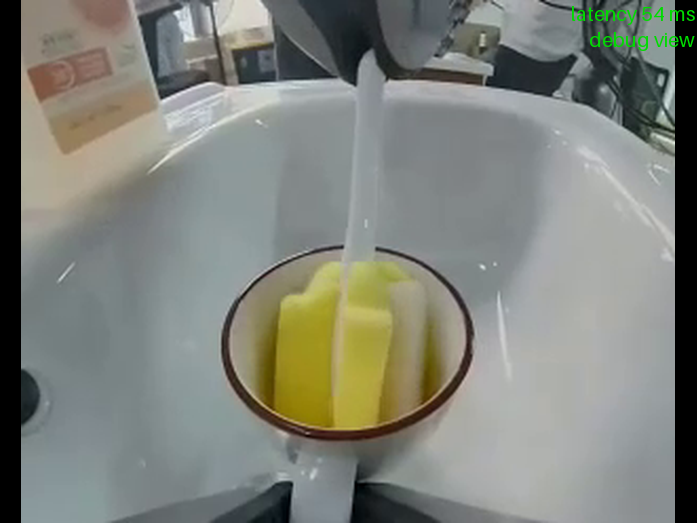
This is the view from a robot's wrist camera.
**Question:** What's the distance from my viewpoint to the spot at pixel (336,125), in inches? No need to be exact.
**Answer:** 10

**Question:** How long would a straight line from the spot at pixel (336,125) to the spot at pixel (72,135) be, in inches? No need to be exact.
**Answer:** 7

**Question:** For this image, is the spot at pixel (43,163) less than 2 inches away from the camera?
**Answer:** no

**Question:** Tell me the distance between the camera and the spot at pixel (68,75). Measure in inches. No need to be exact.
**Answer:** 4

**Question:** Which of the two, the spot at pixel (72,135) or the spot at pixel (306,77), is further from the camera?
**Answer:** spot at pixel (306,77)

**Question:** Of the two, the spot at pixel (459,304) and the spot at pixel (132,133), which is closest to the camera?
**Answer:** spot at pixel (459,304)

